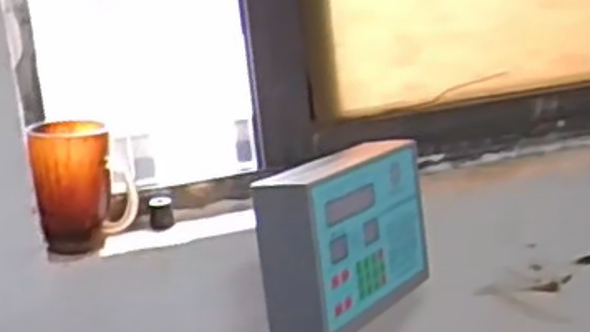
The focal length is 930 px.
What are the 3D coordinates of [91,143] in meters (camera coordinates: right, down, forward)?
(-0.191, -0.021, 0.889)

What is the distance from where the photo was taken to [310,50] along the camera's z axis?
3.446ft

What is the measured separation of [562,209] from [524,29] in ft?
0.74

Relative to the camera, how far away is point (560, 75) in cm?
112.2

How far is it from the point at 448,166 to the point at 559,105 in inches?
6.47

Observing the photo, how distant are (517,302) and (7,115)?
617 millimetres

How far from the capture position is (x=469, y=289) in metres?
1.08

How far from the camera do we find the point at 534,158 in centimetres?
111.2

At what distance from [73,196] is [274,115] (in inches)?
9.34

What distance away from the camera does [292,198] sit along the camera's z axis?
781 mm

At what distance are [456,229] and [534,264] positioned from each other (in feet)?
0.35

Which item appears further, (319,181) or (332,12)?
(332,12)

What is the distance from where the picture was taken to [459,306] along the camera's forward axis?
108.4 centimetres

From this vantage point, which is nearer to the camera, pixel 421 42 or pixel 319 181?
pixel 319 181

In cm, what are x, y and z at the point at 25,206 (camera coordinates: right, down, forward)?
(-24.8, 3.7, 87.0)

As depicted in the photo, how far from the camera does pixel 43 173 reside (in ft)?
2.86

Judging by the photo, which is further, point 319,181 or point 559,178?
point 559,178

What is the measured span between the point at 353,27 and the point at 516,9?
0.661 feet

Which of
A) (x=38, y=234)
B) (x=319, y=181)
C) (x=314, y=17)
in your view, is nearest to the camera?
(x=319, y=181)

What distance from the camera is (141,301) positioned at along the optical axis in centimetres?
90.0

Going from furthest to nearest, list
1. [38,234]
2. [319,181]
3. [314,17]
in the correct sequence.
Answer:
[314,17]
[38,234]
[319,181]

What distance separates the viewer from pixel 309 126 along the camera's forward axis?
1045 millimetres

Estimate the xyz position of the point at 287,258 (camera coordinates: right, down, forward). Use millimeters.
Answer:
(-6, 78, 791)
